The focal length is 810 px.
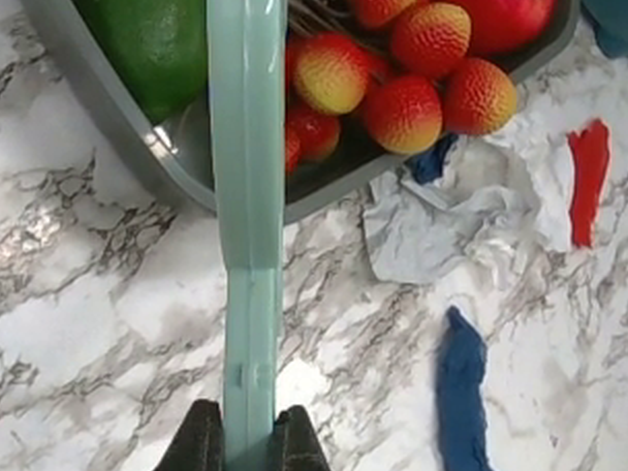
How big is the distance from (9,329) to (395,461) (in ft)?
0.759

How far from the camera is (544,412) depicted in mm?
544

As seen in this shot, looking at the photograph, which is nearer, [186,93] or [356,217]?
[186,93]

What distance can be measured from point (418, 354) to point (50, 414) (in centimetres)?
22.6

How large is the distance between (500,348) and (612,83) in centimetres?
26.0

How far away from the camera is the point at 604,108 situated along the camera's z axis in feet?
2.132

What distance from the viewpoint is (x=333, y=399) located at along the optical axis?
0.445m

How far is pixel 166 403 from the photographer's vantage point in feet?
1.269

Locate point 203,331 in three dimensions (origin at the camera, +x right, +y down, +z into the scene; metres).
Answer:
(-0.056, 0.049, 0.407)

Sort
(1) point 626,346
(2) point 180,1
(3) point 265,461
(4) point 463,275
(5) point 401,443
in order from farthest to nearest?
(1) point 626,346 → (4) point 463,275 → (5) point 401,443 → (2) point 180,1 → (3) point 265,461

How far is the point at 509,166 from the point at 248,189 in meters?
0.435

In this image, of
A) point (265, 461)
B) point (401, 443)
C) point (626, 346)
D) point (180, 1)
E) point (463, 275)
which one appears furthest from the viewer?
point (626, 346)

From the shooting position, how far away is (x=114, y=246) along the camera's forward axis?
0.389 metres

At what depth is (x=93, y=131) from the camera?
39.6 cm

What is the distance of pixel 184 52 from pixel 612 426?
41.6 cm

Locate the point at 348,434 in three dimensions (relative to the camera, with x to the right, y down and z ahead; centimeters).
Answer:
(1.9, 11.2, 44.5)

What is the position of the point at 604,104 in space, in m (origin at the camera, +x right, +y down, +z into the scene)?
(0.226, -0.101, 0.650)

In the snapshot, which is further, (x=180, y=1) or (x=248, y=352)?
(x=180, y=1)

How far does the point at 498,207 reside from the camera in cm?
52.0

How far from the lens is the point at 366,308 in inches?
18.58

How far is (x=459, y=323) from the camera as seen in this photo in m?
0.507

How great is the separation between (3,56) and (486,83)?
233mm

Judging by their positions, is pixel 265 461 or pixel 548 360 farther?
pixel 548 360
